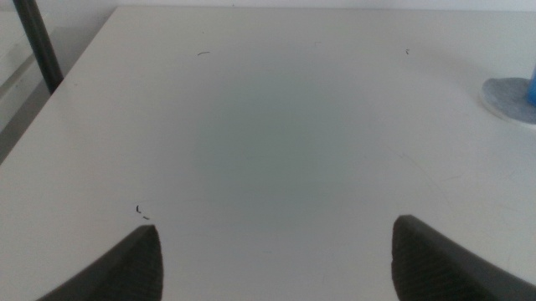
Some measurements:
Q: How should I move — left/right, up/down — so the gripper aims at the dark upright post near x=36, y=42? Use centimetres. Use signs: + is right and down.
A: -22.8, -3.9
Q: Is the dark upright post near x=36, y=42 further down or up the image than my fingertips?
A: up
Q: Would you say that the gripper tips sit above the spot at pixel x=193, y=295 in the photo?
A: yes
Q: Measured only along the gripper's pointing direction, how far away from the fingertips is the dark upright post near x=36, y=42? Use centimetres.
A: 28.3
